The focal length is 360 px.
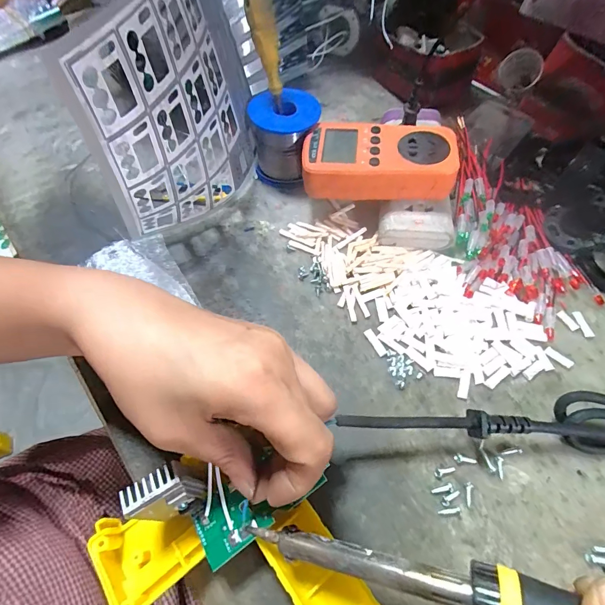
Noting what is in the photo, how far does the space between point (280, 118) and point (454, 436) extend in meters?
0.297

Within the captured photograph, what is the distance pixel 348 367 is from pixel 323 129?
210 millimetres

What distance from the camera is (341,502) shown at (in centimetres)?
22.1

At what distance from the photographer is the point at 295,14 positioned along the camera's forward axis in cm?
40.9

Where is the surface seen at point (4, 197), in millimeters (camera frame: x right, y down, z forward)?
(-286, -101, 342)

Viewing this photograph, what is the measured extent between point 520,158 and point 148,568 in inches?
18.33

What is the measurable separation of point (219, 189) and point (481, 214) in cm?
23.7

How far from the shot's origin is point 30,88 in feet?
1.397

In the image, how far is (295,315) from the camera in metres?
0.286

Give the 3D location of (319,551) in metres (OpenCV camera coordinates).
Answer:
(0.008, 0.117, 0.167)

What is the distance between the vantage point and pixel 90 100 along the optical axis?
167mm

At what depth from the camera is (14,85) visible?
1.428 feet

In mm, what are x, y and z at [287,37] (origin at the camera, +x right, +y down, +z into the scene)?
(-17, -311, 417)

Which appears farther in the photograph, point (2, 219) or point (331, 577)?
point (2, 219)

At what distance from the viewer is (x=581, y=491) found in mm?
227

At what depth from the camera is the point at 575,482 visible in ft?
0.752

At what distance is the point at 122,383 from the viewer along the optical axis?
6.15 inches

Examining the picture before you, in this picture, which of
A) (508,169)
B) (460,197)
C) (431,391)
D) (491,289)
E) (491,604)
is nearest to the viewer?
(491,604)

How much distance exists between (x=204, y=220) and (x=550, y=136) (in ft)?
1.245

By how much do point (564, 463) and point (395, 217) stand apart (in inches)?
8.42

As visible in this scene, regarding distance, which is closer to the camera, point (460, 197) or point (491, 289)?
point (491, 289)

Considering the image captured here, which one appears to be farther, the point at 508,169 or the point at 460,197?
the point at 508,169

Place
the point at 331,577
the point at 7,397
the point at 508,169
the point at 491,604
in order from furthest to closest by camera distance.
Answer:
the point at 7,397 > the point at 508,169 > the point at 331,577 > the point at 491,604
